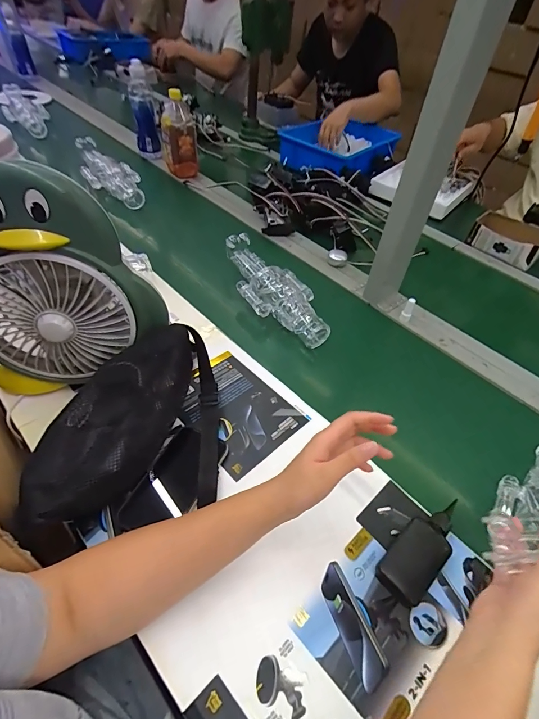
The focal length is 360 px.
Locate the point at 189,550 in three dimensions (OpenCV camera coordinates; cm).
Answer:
(-7.6, 18.5, 34.3)

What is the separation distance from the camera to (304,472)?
34.5 cm

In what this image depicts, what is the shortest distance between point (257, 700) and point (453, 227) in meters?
1.373

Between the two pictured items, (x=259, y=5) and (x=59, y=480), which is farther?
(x=259, y=5)

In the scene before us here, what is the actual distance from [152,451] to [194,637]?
20.2cm

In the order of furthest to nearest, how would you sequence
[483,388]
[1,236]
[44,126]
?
[44,126]
[483,388]
[1,236]

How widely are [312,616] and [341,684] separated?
0.062m

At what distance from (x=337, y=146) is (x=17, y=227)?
1.218 m

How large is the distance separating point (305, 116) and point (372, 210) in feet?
2.128

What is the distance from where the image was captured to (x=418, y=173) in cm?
57.1

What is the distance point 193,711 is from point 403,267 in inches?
28.78

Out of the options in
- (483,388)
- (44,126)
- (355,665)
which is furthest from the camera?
(44,126)

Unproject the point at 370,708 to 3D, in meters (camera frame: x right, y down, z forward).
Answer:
(0.097, 0.334, 0.326)

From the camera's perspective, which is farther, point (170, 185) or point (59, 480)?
point (170, 185)

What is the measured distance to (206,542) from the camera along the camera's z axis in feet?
1.134

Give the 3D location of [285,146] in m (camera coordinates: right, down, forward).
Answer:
(0.051, -0.641, 1.124)

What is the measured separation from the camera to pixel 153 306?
51.1 centimetres

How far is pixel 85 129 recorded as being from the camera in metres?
1.567

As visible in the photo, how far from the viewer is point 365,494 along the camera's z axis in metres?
0.467

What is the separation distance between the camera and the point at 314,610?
0.377 metres

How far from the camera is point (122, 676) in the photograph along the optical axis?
42.8 cm

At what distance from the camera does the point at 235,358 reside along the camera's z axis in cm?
62.6

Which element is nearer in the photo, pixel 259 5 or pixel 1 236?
pixel 1 236
